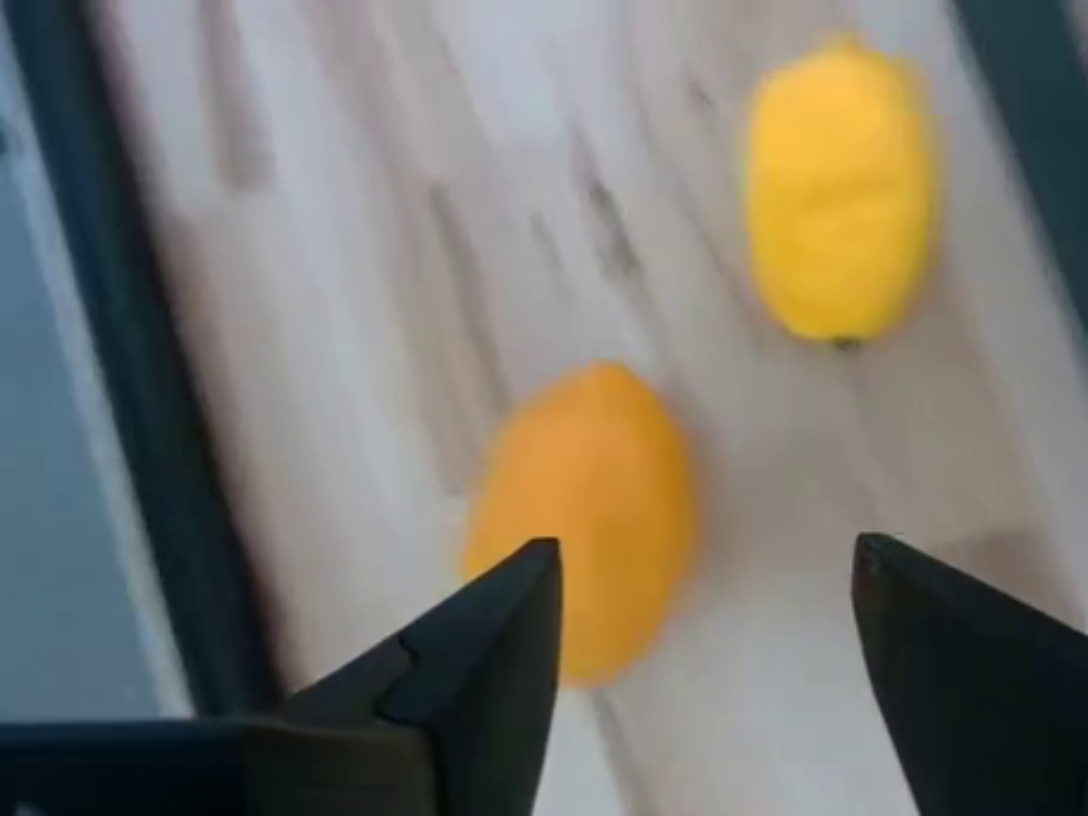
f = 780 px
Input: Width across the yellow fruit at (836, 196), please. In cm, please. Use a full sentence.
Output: The width across the yellow fruit at (836, 196) works out to 4.2 centimetres.
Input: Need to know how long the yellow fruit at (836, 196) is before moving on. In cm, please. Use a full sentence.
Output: Judging from the image, the yellow fruit at (836, 196) is about 6.5 centimetres long.
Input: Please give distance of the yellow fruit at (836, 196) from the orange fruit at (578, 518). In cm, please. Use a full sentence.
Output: The vector from the yellow fruit at (836, 196) to the orange fruit at (578, 518) has a length of 8.9 centimetres.
